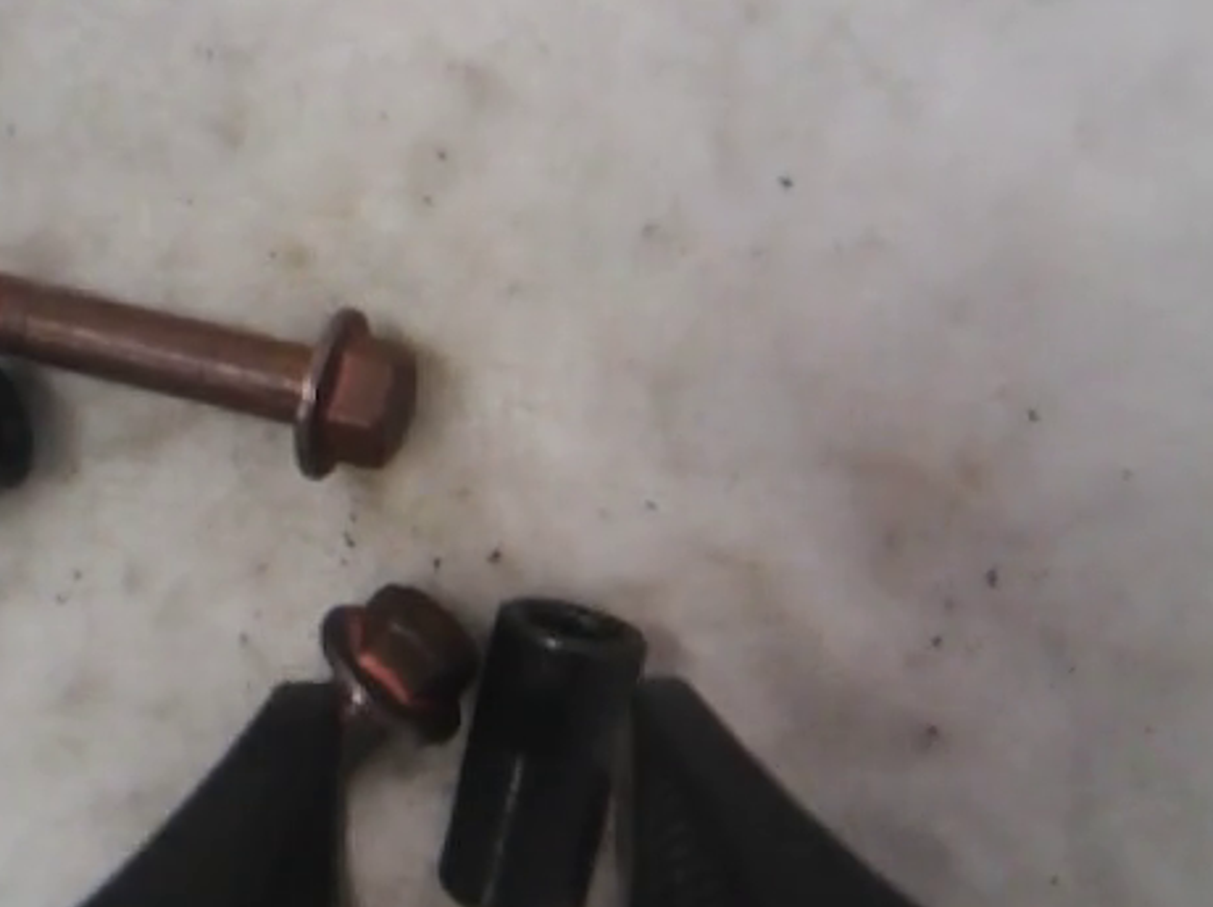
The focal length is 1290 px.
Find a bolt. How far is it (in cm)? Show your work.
Pixel: (403, 658)
Edge pixels: (382, 591), (428, 741)
Size in pixels = √((428 − 382)² + (741 − 591)²) = 157 px
True size ≈ 1.8 cm
Distance = focal length × true size / size in pixels = 1290 × 1.8 / 157 = 14.8 cm
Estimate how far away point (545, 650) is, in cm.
14.1
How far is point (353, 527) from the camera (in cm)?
15.8
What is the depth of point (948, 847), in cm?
15.4
